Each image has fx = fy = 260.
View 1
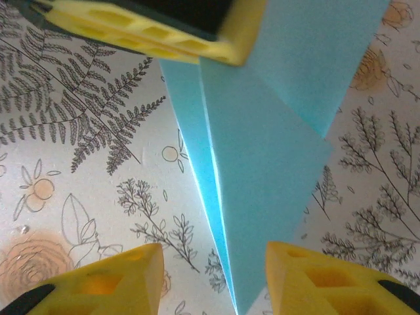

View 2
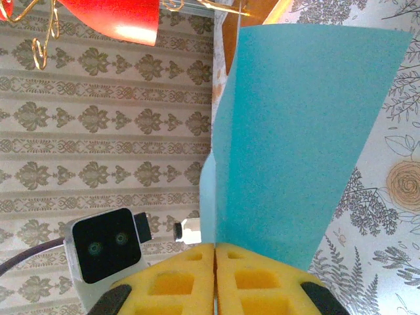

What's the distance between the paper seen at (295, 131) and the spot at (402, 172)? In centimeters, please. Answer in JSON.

{"value_cm": 16.9}

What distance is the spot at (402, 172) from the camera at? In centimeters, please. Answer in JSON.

{"value_cm": 20.6}

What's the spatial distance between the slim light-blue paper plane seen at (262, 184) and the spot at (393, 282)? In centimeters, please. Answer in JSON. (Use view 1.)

{"value_cm": 6.8}

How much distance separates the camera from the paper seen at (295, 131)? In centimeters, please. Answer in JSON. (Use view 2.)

{"value_cm": 9.4}

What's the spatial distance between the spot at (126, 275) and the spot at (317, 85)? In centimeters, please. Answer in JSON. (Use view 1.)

{"value_cm": 12.7}

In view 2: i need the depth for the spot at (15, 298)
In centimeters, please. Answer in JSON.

{"value_cm": 59.5}

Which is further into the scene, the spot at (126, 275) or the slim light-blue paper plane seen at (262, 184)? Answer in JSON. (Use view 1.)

{"value": "slim light-blue paper plane seen at (262, 184)"}

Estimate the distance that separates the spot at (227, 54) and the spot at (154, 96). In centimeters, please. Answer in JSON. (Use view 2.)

{"value_cm": 26.0}

